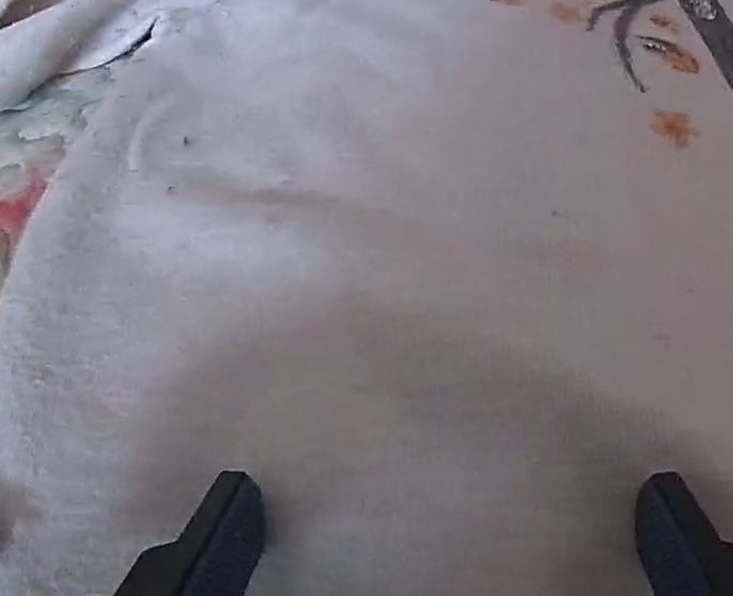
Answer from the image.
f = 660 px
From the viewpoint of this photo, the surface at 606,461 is 12 cm away.
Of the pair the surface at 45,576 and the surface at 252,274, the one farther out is the surface at 252,274.
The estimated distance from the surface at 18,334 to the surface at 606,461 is 13 cm.
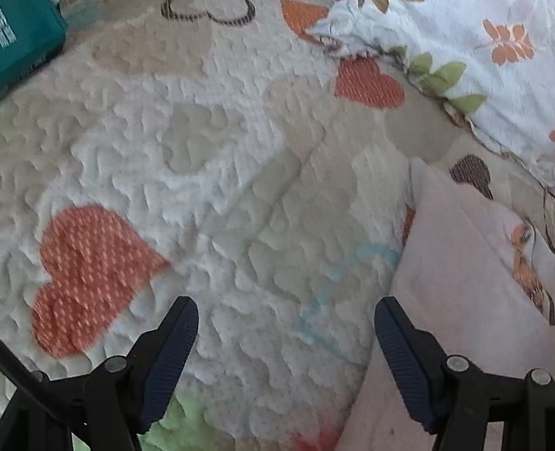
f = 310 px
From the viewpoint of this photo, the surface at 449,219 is 24 cm away.
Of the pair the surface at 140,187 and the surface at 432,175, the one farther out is the surface at 432,175.
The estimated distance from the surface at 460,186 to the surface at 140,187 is 28 cm.
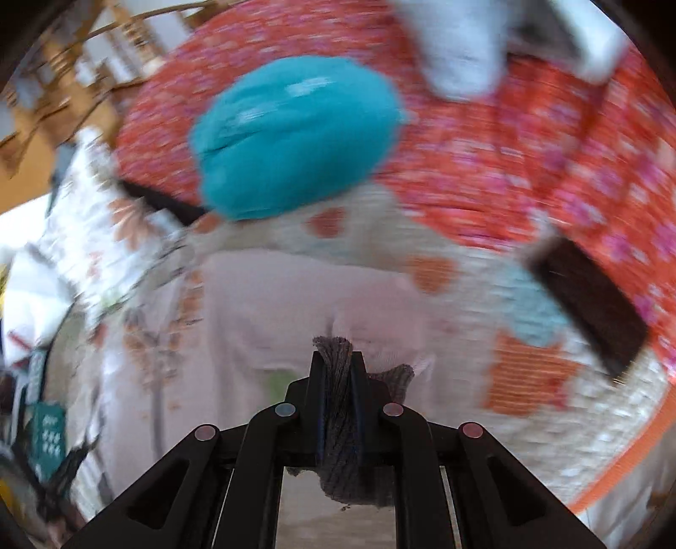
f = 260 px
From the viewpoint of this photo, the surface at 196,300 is 39 cm away.
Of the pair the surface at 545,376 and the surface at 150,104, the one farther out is the surface at 150,104.
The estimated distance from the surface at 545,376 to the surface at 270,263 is 37 cm.
